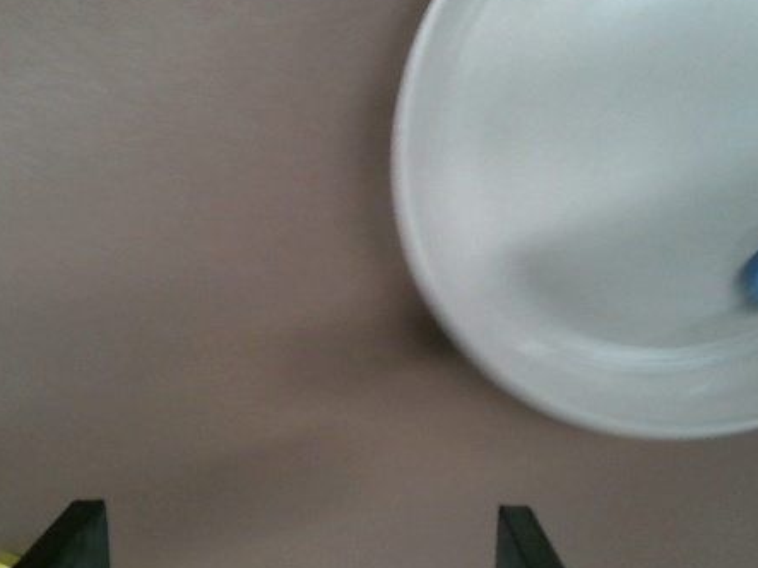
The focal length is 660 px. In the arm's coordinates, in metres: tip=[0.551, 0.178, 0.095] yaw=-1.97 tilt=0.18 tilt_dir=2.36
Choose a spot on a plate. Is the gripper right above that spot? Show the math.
Plate: pixel (652, 52)
Spot straight below the gripper: (337, 361)
Error right in the picture ~ 0.105 m
Error up in the picture ~ 0.112 m
Picture right, in the arm's axes = (cos(yaw), sin(yaw)) = (cos(-1.97), sin(-1.97)) = (-0.389, -0.921)
Picture up, in the arm's axes = (-sin(yaw), cos(yaw)) = (0.921, -0.389)
Move = error right * picture right + error up * picture up = 0.105 * (-0.389, -0.921) + 0.112 * (0.921, -0.389) = (0.062, -0.140) m
New position = tip + move = (0.551, 0.178) + (0.062, -0.140) = (0.613, 0.038) m
Distance to move = sqrt(0.062**2 + (-0.140)**2) = 0.153 m
Lined up (within 0.02 m)? 0.153 >= 0.02, so no
